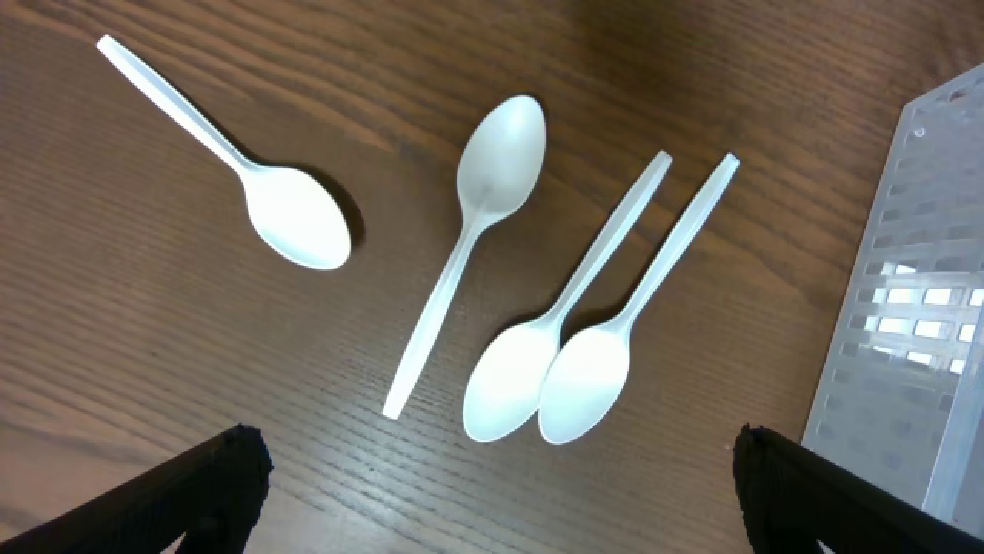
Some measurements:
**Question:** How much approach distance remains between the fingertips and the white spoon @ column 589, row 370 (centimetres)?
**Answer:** approx. 12.5 cm

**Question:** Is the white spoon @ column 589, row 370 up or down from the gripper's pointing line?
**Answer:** down

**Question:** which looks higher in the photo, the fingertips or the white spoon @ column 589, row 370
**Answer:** the white spoon @ column 589, row 370

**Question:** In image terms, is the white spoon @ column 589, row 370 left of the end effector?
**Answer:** no

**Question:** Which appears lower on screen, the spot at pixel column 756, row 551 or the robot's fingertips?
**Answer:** the spot at pixel column 756, row 551

